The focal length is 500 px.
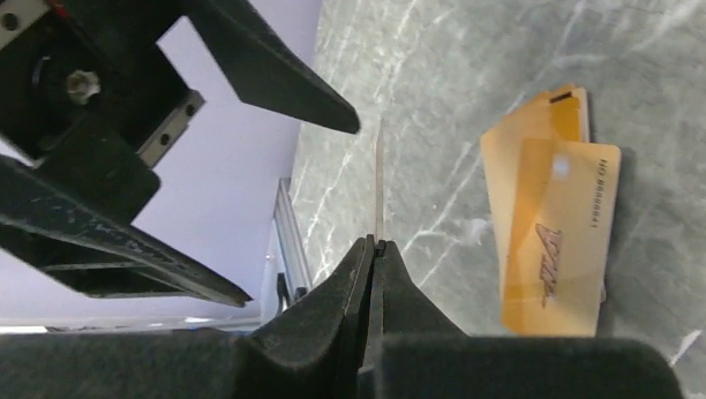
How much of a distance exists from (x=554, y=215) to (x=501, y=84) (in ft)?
0.26

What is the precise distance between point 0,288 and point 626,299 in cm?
80.5

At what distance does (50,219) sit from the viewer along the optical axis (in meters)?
0.17

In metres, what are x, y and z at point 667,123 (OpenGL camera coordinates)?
(0.102, 0.024, -0.152)

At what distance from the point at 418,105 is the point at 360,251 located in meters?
0.21

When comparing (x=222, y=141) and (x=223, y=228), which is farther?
(x=223, y=228)

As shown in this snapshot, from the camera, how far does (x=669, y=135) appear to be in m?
0.15

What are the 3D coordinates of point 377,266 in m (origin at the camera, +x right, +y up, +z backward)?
(0.006, -0.016, -0.118)

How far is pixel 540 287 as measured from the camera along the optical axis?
20.0 centimetres

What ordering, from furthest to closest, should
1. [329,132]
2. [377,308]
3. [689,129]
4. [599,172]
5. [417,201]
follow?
1. [329,132]
2. [417,201]
3. [599,172]
4. [689,129]
5. [377,308]

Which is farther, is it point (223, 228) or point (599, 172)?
point (223, 228)

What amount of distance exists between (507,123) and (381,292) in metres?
0.15

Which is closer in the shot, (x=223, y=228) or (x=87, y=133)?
(x=87, y=133)

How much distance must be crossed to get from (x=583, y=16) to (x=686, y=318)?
0.12m

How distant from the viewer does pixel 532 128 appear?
206mm

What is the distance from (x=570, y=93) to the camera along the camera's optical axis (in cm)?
18.9

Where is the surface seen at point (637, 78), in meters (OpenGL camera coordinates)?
(0.098, 0.042, -0.163)

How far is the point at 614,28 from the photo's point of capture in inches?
6.81

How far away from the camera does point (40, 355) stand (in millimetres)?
34

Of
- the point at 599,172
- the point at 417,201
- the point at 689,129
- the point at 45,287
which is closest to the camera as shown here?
the point at 689,129

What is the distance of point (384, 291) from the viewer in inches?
3.93

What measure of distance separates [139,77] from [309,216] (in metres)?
0.36

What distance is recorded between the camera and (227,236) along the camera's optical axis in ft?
2.57
